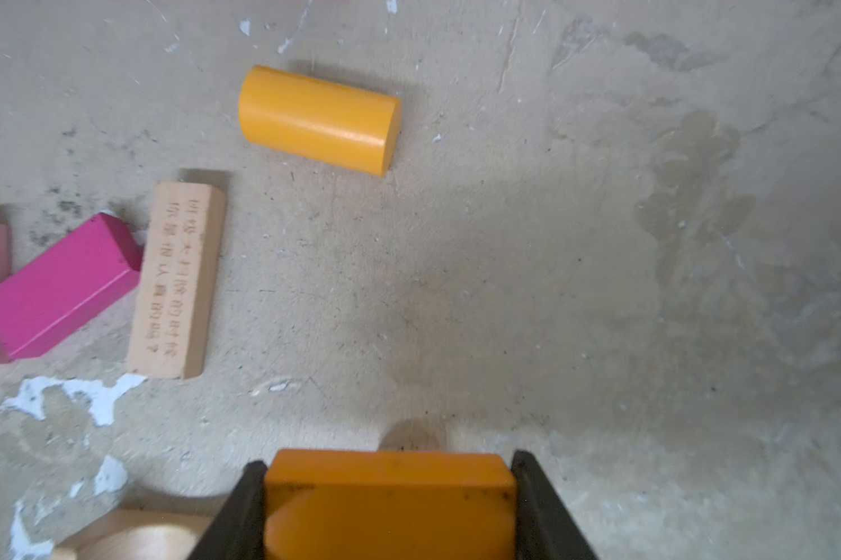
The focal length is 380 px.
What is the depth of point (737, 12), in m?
0.170
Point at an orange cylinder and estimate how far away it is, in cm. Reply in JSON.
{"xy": [320, 120], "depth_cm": 14.7}
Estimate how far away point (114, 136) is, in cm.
18.0
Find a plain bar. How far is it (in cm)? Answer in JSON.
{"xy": [177, 280], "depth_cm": 15.5}
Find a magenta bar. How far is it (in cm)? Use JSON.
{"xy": [63, 285], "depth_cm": 15.6}
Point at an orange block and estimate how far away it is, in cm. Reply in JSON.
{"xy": [389, 522], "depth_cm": 8.2}
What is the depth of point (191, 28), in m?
0.186
